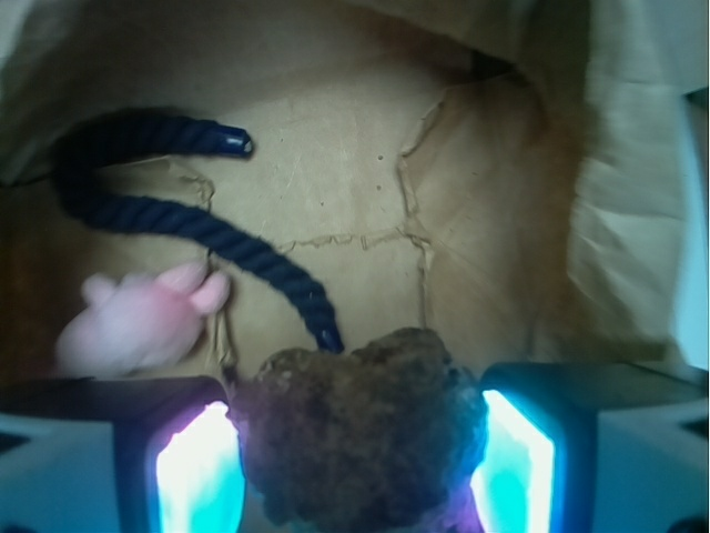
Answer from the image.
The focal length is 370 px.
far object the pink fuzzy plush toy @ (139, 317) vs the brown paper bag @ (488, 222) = the brown paper bag
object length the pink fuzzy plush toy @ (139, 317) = 6.9 cm
